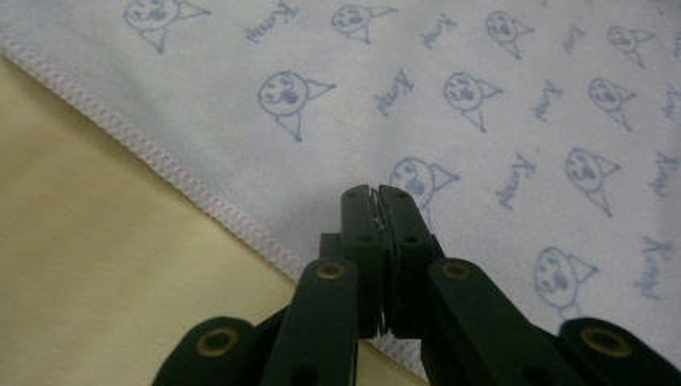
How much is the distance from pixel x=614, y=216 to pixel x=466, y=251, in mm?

~88 mm

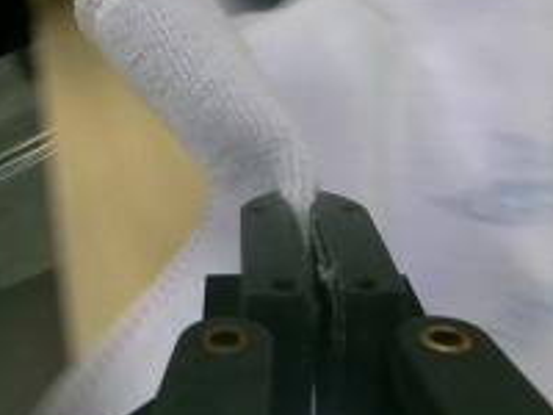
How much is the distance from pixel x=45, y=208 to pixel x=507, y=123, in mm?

~1219 mm

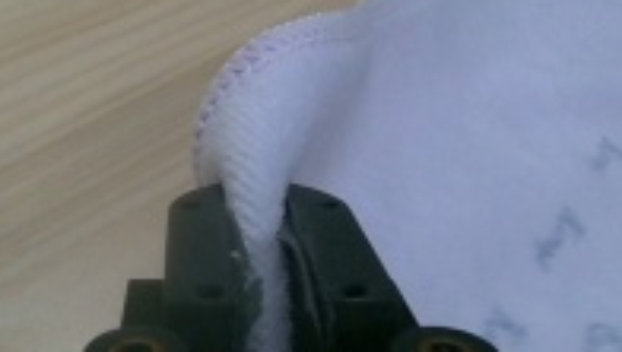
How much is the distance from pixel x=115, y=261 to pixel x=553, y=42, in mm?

~157 mm

